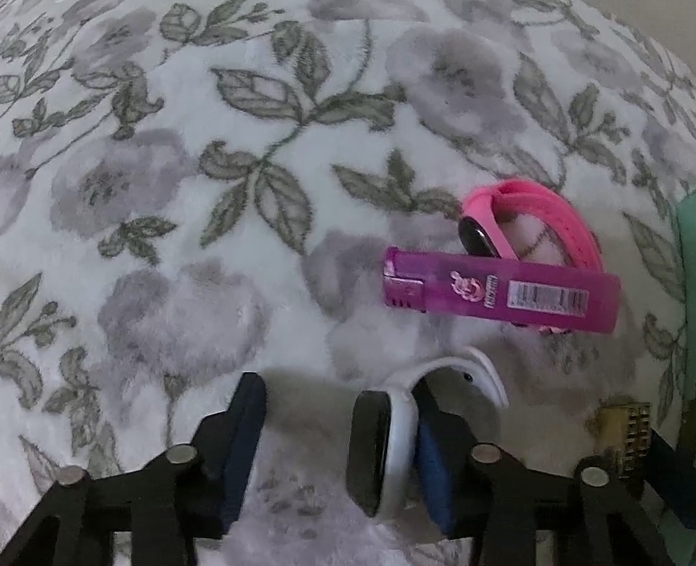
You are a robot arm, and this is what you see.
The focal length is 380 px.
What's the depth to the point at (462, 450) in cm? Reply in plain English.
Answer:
About 8.1 centimetres.
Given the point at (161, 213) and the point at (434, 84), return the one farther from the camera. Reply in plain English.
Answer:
The point at (434, 84) is the farther one.
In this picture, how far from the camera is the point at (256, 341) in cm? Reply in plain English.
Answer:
It's roughly 12.6 centimetres from the lens.
